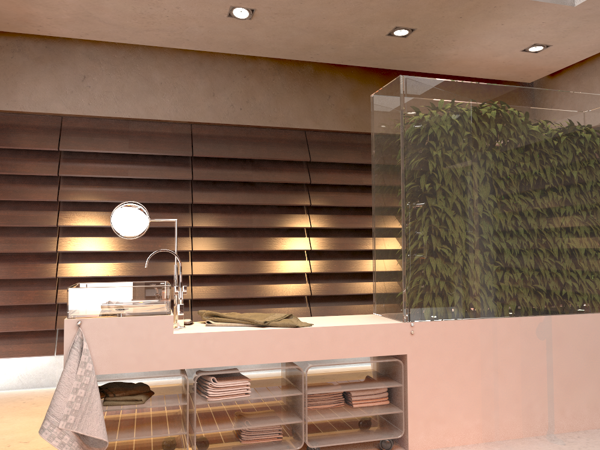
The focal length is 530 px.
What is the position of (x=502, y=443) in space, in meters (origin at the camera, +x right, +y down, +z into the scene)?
(1.00, 1.08, 2.63)

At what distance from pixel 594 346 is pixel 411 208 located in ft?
4.26

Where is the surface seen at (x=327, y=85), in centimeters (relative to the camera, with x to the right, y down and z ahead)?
(25, -122, 467)

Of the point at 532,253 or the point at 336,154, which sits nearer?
the point at 532,253

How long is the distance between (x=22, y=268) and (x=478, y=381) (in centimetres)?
320

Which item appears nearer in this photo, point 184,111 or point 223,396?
point 223,396

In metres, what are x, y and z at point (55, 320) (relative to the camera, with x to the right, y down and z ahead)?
(-1.80, 0.70, 3.95)

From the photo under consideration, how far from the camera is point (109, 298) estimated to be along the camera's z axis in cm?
219

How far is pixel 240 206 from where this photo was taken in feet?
14.5

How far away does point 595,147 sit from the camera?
2.91 metres

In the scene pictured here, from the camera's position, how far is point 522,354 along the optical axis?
2724mm

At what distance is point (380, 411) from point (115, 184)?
2715 millimetres

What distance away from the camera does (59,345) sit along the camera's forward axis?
395 cm

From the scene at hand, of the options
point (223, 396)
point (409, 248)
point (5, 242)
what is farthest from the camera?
point (5, 242)

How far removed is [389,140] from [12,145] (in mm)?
2816

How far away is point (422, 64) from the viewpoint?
4448 millimetres

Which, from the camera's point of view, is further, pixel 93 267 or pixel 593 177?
pixel 93 267

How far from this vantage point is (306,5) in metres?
3.37

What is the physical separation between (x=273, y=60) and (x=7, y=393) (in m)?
3.22

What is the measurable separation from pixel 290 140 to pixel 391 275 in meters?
2.21

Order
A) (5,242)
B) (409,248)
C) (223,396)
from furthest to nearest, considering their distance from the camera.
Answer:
1. (5,242)
2. (409,248)
3. (223,396)

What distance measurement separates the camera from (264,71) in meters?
4.52

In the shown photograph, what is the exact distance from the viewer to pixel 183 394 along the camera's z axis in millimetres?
2391
